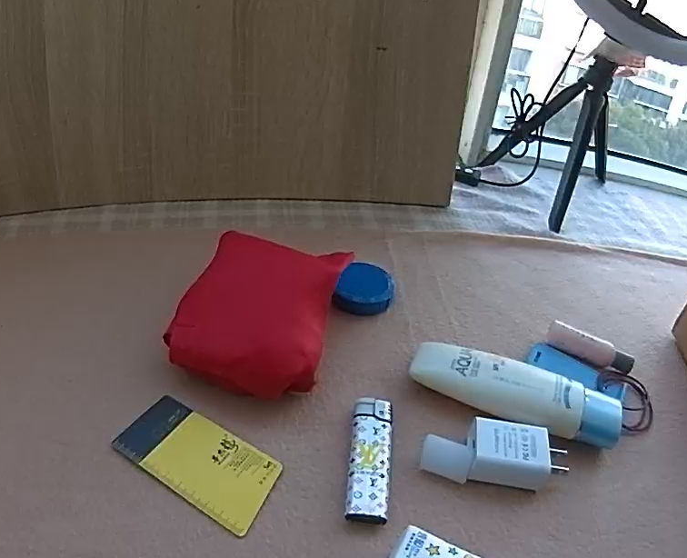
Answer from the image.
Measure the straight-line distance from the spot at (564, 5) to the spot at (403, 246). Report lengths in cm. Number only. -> 37.5
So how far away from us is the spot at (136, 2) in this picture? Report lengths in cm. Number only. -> 41.0
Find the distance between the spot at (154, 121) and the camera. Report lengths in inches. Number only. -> 18.1
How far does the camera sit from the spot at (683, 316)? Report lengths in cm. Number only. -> 41.0
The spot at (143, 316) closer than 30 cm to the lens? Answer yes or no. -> No.
